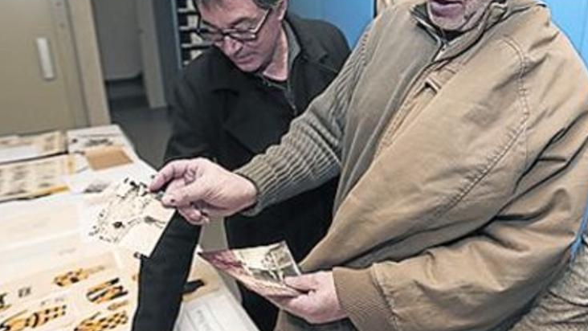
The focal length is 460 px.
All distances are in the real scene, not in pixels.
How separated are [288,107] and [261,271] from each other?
0.46 m

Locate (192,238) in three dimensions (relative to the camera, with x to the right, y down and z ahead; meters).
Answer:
(-0.19, 0.14, 0.94)

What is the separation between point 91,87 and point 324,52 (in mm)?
3754

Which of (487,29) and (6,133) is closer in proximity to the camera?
(487,29)

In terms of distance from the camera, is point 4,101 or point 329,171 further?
point 4,101

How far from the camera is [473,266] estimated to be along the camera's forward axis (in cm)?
59

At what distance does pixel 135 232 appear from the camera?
837 mm

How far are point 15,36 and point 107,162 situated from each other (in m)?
2.70

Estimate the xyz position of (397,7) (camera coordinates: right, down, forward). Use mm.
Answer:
(192, -292, 814)

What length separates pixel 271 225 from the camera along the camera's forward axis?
1155 millimetres

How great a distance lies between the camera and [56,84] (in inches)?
169

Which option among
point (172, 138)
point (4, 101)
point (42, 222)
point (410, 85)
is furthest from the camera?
point (4, 101)

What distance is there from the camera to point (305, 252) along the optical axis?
3.92 ft

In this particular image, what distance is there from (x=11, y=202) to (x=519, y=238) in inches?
65.3

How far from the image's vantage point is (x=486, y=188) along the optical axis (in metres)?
0.57

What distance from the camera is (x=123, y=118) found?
5627mm

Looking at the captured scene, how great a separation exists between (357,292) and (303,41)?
0.70 metres

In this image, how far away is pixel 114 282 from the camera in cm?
119

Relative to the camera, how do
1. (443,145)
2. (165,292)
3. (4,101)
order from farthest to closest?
(4,101) > (165,292) > (443,145)

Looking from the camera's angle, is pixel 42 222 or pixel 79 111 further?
pixel 79 111

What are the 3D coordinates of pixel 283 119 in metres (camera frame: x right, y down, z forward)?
(-0.02, -0.11, 1.11)

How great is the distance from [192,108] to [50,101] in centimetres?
378

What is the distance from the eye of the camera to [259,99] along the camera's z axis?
1.10 m
